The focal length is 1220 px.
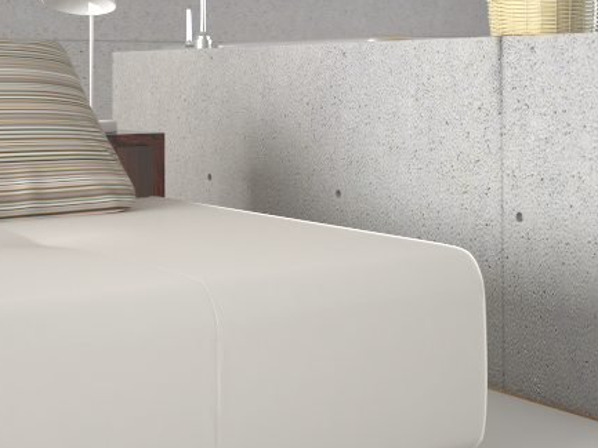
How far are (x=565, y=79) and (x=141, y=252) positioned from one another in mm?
1283

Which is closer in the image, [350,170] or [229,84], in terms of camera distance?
[350,170]

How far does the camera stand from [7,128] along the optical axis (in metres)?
3.33

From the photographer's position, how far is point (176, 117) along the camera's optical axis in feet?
16.6

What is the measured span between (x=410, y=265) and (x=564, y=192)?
0.87 metres

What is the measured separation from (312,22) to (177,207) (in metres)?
3.80

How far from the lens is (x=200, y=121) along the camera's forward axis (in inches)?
192

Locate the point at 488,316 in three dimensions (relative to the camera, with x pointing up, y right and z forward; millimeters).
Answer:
(-263, 548, 3592)

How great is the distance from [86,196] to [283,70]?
47.7 inches

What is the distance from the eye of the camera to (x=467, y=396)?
2.67m

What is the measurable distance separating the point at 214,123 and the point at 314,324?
2.46 metres

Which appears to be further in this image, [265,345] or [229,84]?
[229,84]

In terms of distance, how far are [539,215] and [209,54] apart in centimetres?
185

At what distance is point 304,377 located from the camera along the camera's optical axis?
7.94ft

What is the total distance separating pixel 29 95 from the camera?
3446 mm

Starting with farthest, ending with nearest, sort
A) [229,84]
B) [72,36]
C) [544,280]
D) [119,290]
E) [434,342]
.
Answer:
[72,36] → [229,84] → [544,280] → [434,342] → [119,290]

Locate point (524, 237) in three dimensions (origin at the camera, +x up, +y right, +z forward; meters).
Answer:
(-0.04, 0.63, 3.44)

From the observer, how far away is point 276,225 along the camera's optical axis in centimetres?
315

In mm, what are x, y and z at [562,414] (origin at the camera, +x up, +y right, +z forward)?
(-499, 699, 3321)

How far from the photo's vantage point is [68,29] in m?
6.31

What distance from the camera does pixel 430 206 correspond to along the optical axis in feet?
12.3

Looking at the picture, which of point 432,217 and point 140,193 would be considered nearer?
point 432,217

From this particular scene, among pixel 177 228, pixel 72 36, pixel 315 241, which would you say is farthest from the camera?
pixel 72 36
